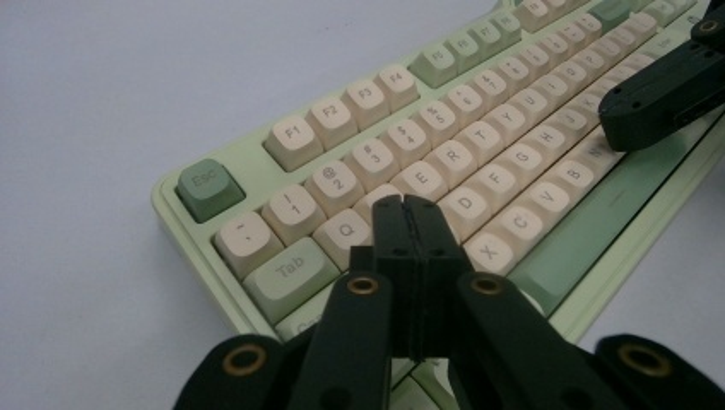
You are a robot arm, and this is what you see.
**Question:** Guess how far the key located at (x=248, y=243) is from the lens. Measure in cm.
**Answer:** About 12.3 cm.

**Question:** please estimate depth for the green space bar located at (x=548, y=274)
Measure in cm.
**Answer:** Its depth is about 12.8 cm.

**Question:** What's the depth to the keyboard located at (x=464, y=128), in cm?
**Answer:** Somewhere near 16.4 cm.

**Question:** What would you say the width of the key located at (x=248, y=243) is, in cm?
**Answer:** It measures about 1.7 cm.

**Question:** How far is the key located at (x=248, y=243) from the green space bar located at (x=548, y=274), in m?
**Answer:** About 0.102 m.

